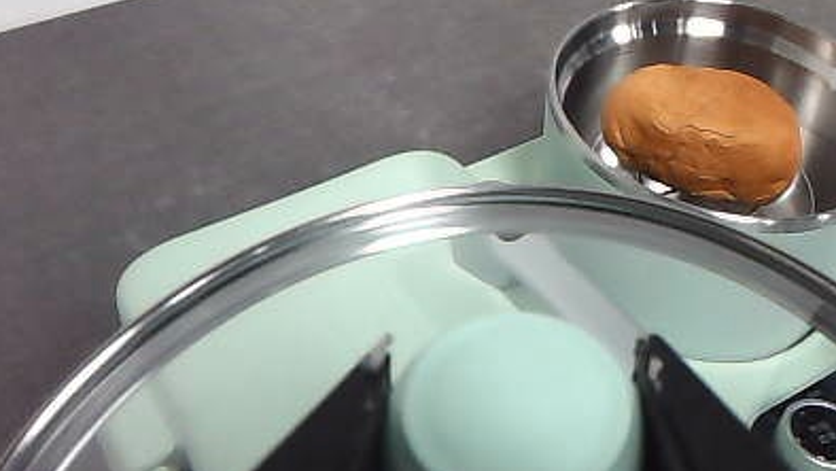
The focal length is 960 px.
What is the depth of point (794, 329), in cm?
42.0
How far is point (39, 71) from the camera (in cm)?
62.6
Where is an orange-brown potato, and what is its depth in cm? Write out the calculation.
Position in the image: (701, 130)
Opposite edges: (601, 127), (803, 149)
Size in pixels = sqrt((803 - 601)^2 + (149 - 127)^2) = 203 px
Real size ≈ 8.8 cm
Depth = focal length * real size / size in pixels = 960 * 8.8 / 203 = 41.6 cm
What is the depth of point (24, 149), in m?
0.572
